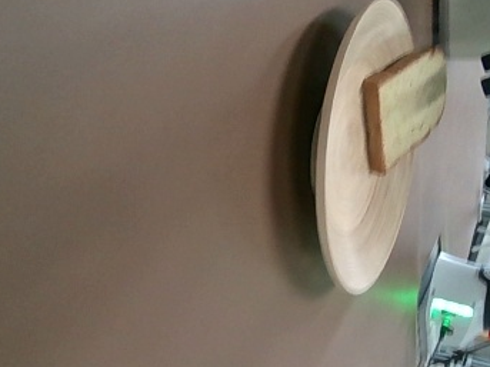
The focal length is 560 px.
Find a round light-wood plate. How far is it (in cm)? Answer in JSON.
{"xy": [360, 202], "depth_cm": 62.4}
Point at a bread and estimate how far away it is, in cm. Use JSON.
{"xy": [405, 94], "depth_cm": 58.7}
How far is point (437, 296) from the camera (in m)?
1.083
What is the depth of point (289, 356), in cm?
54.2
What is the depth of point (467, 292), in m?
1.067
